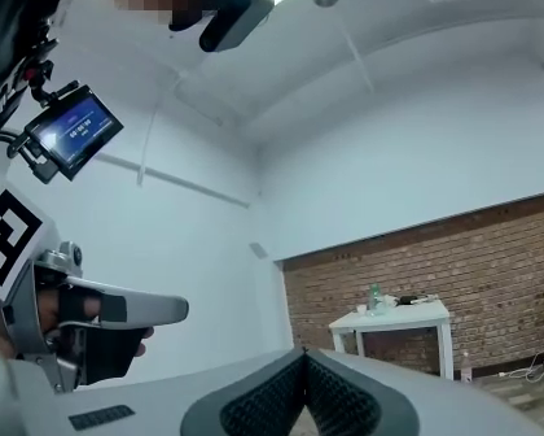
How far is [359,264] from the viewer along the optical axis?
1.782 meters

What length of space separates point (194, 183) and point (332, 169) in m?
1.469

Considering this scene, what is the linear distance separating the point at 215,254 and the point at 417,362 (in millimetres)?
2203

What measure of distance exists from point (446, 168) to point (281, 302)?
2259 mm

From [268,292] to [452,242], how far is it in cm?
199.4

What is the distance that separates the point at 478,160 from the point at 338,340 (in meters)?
1.957

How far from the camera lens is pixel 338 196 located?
1.981m

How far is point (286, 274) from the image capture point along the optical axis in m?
2.355

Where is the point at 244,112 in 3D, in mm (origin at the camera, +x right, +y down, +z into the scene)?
(-398, -1417, 2561)

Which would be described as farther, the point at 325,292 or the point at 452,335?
the point at 325,292

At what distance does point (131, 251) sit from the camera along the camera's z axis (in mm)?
1390

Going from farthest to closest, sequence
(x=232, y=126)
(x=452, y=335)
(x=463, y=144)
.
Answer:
(x=232, y=126), (x=463, y=144), (x=452, y=335)

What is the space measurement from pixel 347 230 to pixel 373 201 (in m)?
0.376

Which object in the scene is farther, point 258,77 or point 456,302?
point 258,77

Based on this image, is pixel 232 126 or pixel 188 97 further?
pixel 232 126

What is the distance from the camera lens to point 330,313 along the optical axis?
72.08 inches

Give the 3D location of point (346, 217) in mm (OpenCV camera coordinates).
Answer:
(740, -20, 1864)

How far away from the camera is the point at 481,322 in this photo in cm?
88.6

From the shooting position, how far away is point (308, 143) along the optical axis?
2.450 meters

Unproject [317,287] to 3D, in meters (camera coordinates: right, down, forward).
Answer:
(0.501, 0.766, 2.022)

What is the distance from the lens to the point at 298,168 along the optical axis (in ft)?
8.044

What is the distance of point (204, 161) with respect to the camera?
2.198 m

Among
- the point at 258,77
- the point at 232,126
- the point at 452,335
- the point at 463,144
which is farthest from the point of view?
the point at 232,126
